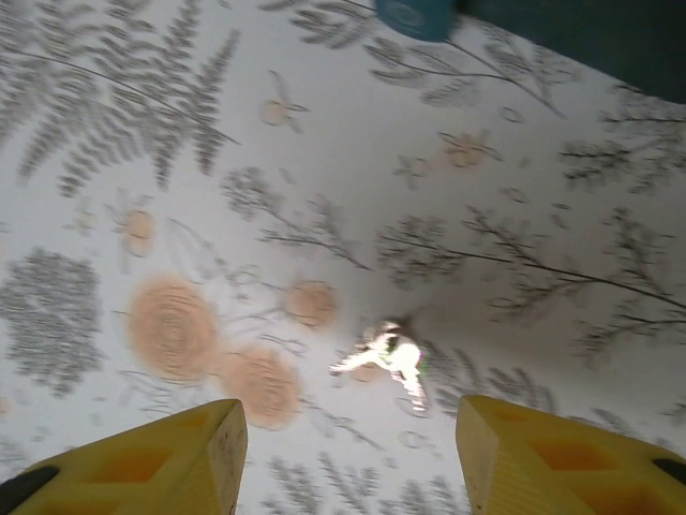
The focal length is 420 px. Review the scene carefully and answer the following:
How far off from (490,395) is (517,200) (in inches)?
2.43

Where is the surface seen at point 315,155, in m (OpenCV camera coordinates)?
(-0.010, -0.034, 0.138)

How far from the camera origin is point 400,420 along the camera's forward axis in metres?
0.14

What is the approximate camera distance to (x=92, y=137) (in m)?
0.16

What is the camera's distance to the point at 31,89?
0.16 meters

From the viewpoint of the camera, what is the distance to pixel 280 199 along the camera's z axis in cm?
14.3

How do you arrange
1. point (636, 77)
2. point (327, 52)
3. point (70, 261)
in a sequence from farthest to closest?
point (70, 261), point (327, 52), point (636, 77)

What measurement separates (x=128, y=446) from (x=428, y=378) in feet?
0.30

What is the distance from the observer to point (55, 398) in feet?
0.58

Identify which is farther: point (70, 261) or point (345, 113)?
point (70, 261)

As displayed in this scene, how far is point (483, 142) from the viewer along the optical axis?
0.12m

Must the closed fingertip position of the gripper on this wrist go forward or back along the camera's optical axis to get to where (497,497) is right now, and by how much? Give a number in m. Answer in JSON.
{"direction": "back", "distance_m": 0.022}

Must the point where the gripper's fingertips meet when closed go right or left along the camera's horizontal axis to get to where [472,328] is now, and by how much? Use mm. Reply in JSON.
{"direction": "right", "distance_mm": 39}

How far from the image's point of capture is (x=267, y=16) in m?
0.14

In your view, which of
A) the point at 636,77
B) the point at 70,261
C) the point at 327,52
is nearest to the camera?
the point at 636,77

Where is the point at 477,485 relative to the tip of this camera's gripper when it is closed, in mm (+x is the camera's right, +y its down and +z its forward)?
(25, 9, -12)

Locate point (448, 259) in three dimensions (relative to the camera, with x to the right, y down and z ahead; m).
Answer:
(0.032, 0.001, 0.132)

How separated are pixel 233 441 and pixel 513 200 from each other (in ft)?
0.33

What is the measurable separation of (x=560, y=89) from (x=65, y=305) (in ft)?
0.64

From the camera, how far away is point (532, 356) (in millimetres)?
128

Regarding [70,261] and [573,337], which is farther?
[70,261]

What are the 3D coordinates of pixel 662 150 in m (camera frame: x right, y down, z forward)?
(0.088, -0.029, 0.114)

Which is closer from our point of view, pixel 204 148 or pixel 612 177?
pixel 612 177

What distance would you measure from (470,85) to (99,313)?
6.34 inches

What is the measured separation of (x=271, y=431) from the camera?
0.15 m

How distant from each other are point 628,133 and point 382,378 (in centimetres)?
10.4

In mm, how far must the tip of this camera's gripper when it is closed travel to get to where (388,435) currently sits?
57
